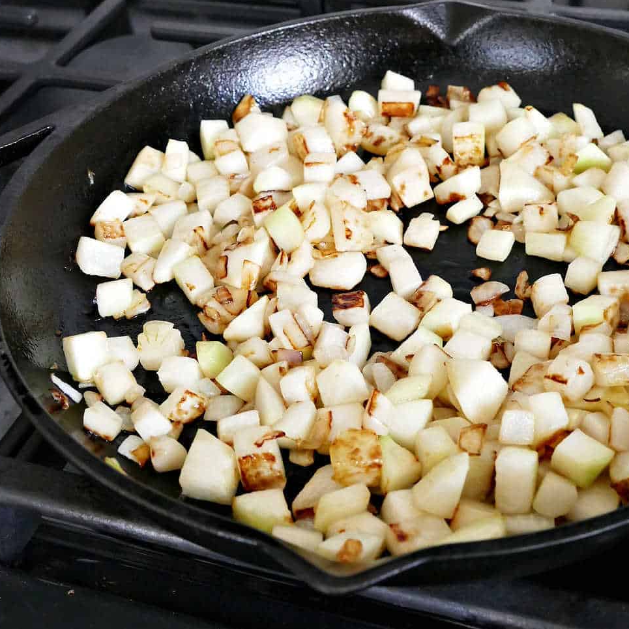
For this image, determine the depth of the kohlrabi cube located at column 209, row 470. (Unit: inches)
=> Approx. 16.2 inches
Camera-to-point at column 26, row 299 range? (Unit: inches)
=> Approx. 18.0 inches
depth from camera for the point at column 124, row 340
(Unit: inches)
=> Approx. 18.2 inches
Report the depth value at the point at column 122, row 319. (Unit: inches)
=> Approx. 19.0 inches
If I'm looking through this camera, how far away is the point at column 573, row 366? (Unit: inches)
=> Approx. 16.7 inches
need distance the point at column 26, row 299 to the kohlrabi cube located at column 209, row 470
(Unit: inches)
=> Approx. 3.9 inches
